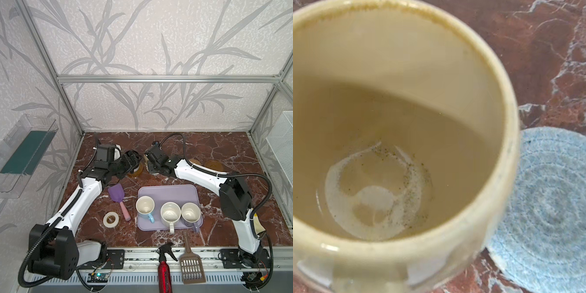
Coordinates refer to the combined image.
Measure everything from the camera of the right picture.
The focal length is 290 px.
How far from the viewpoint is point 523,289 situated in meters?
0.21

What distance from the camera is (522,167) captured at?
0.23 m

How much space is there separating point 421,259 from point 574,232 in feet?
0.57

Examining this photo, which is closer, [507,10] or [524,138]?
[524,138]

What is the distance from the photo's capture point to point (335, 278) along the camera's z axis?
72 mm

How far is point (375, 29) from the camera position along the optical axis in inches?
4.26

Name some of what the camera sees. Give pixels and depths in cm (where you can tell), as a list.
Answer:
- beige cup (373, 133)
- grey-blue coaster (564, 219): 22.3 cm

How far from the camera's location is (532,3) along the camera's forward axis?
0.27 meters

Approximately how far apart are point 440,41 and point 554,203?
0.502 feet

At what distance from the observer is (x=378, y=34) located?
0.11 meters

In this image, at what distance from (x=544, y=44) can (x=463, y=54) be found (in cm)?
17.3

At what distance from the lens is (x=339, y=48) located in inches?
4.26

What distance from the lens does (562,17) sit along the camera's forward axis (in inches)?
10.49

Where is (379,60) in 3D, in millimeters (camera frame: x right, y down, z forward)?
(-25, -33, 118)

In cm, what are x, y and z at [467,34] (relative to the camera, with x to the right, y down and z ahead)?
(0.8, -3.5, 10.3)

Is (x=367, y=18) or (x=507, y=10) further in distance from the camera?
(x=507, y=10)

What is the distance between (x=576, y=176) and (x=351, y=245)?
0.20 m

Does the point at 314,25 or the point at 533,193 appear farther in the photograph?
the point at 533,193
